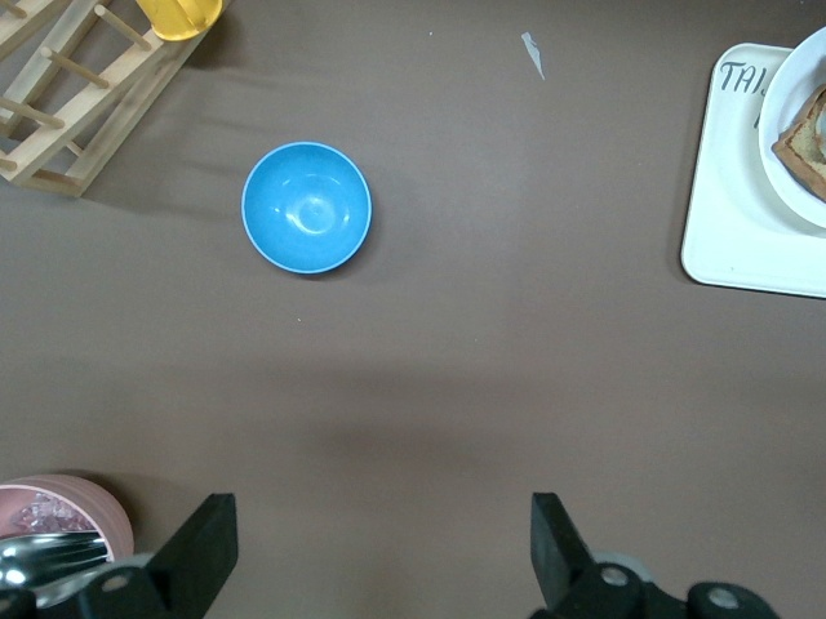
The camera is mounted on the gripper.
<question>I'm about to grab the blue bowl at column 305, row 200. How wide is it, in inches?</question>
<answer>Approximately 5.4 in</answer>
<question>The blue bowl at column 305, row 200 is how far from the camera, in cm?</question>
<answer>Approximately 55.6 cm</answer>
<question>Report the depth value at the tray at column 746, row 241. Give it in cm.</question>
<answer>Approximately 57.6 cm</answer>
